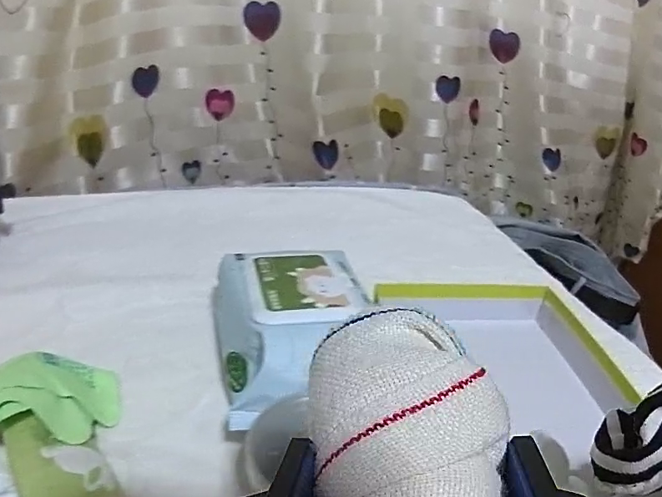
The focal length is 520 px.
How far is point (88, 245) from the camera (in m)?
0.420
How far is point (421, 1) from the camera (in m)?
0.681
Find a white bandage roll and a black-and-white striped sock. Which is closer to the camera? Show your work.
White bandage roll: pixel (406, 422), depth ≈ 10.1 cm
Black-and-white striped sock: pixel (639, 444), depth ≈ 13.8 cm
Compare the depths: 10.1 < 13.8
Closer to the camera: white bandage roll
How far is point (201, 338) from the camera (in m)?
0.346
